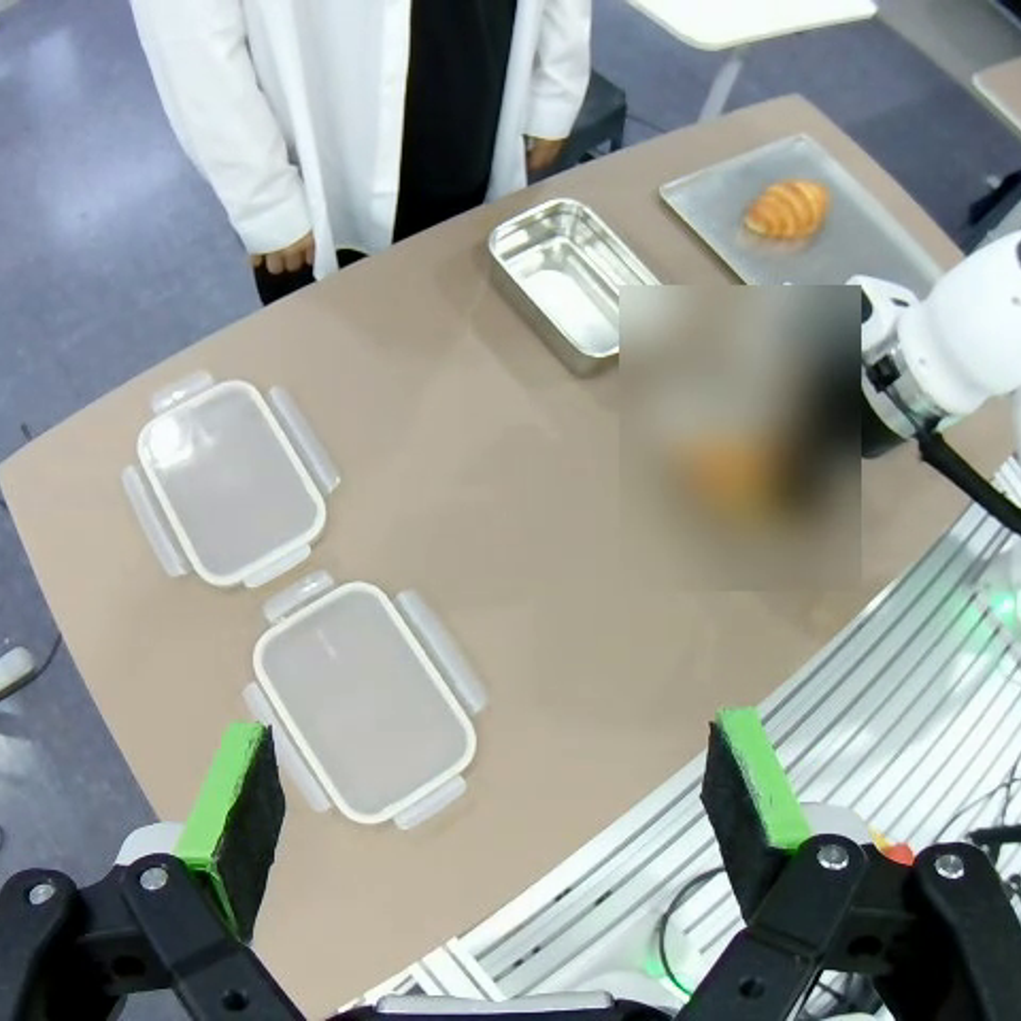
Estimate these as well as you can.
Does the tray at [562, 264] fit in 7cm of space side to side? No.
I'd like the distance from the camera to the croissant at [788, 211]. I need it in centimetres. 84.0cm.
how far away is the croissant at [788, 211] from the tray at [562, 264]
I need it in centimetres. 29.9cm.
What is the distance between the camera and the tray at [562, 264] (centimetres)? 81.1cm.
